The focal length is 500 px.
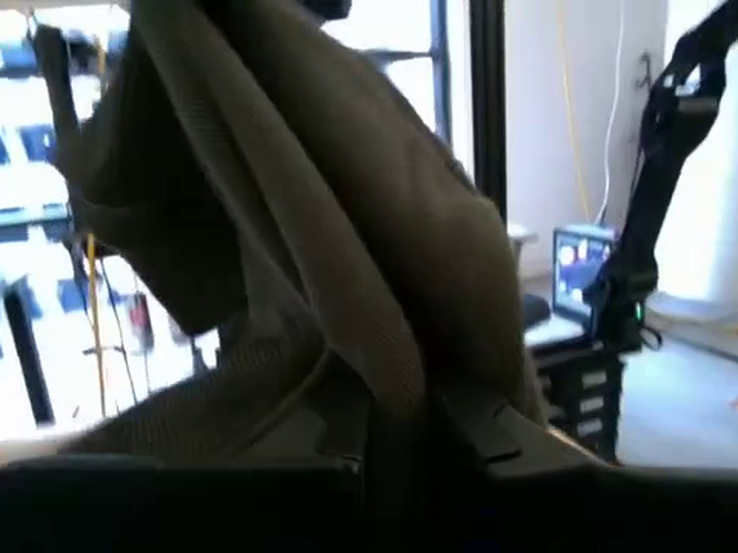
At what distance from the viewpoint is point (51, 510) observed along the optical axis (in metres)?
0.034

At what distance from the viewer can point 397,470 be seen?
76mm

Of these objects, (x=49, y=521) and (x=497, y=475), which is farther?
(x=497, y=475)

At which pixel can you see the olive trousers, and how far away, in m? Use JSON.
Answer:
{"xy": [374, 361], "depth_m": 0.080}

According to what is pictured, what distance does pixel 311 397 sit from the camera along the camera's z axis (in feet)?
0.255

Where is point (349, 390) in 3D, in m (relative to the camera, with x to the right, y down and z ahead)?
(-0.003, 0.018, 0.079)

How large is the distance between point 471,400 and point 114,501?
0.176 feet

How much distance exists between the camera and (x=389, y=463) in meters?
0.076

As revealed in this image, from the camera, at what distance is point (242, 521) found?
35mm

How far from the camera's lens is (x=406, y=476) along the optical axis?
77 mm

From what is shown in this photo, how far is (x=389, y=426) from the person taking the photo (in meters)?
0.077

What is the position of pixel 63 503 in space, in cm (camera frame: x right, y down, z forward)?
(-2.2, 1.6, 3.4)

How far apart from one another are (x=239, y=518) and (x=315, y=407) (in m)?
0.038

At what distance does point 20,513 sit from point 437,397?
0.057m

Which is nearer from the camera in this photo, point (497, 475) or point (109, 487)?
point (109, 487)

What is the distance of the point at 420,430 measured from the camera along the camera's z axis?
7.8cm

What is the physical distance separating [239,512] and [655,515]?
29mm
